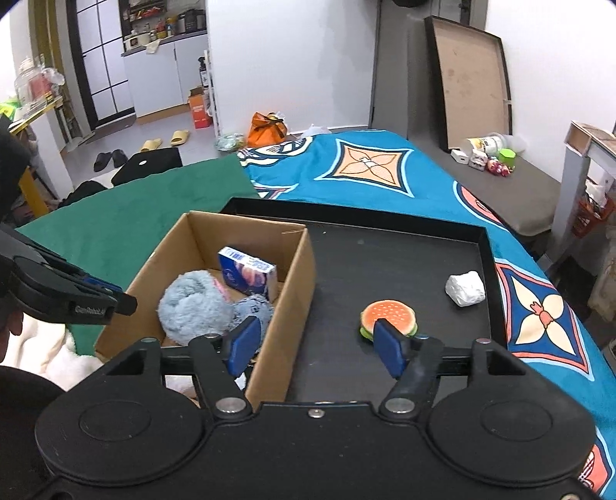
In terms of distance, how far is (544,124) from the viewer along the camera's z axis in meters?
0.636

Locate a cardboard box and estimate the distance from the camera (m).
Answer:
(297,285), 0.262 m

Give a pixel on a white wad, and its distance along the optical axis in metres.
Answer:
[465, 289], 0.318 metres

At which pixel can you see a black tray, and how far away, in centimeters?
[385, 261], 38.8 centimeters

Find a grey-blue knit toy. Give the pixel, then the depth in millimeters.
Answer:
[254, 308], 298 millimeters

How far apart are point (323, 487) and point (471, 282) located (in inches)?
13.58

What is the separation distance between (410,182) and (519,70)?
691 millimetres

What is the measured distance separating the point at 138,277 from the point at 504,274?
0.465m

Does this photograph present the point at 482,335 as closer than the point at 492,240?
Yes

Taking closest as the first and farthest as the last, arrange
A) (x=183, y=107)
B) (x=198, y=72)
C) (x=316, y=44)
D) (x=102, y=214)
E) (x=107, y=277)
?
(x=107, y=277)
(x=102, y=214)
(x=316, y=44)
(x=198, y=72)
(x=183, y=107)

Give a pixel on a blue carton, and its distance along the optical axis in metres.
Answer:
[246, 272], 0.312 metres

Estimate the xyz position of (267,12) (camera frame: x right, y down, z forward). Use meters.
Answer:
(-0.248, -1.219, 1.058)

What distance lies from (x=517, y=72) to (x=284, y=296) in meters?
1.039

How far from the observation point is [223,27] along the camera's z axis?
1055mm

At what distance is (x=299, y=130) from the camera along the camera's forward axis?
1.586 metres

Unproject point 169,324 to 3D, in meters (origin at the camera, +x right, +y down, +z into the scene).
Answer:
(-0.143, 0.069, 0.246)

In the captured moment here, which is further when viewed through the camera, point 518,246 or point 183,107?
point 183,107

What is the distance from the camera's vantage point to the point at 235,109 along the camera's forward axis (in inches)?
55.36

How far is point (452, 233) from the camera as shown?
1.325ft

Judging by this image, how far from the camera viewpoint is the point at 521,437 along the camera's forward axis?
37 mm

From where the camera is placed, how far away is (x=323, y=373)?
284 millimetres

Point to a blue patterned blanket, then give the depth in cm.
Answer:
(366, 169), 57.0 cm

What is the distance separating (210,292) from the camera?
0.874 ft
